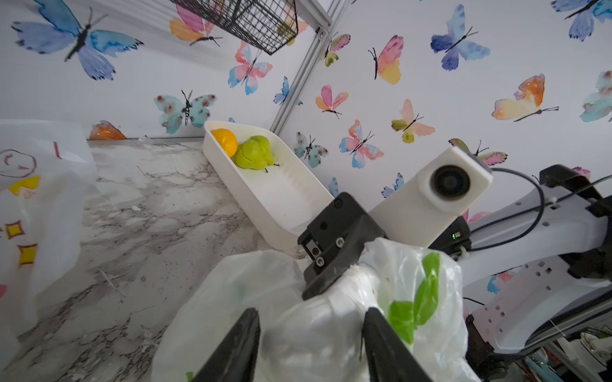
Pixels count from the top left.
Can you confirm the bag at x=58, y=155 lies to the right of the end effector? no
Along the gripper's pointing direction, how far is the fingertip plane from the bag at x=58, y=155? ~21.6 cm
